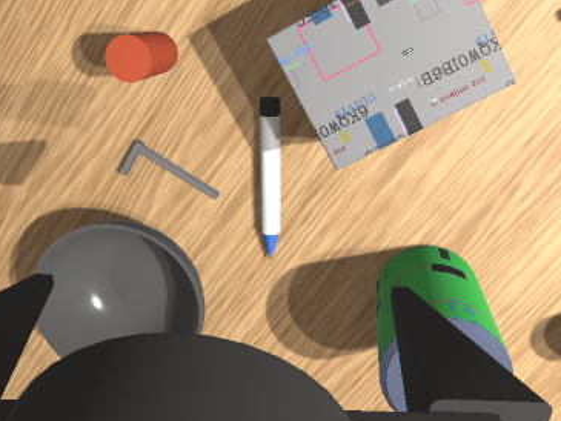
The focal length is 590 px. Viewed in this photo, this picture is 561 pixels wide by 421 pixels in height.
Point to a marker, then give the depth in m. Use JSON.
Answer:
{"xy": [269, 171], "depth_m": 0.404}

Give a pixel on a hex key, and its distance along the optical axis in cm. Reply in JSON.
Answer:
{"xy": [166, 165], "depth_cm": 42.1}

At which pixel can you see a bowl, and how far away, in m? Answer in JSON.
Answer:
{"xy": [117, 286], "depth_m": 0.462}

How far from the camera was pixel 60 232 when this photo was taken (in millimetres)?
457

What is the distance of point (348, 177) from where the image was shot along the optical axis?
1.353 feet

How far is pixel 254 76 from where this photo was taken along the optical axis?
0.397 m

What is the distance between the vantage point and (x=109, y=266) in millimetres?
456

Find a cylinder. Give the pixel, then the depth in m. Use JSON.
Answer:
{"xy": [140, 56], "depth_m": 0.349}

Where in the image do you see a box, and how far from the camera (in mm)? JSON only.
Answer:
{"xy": [392, 56], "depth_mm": 302}

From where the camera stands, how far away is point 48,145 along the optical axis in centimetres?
43.5

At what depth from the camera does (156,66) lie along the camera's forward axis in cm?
36.1

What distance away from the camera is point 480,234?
0.413 metres
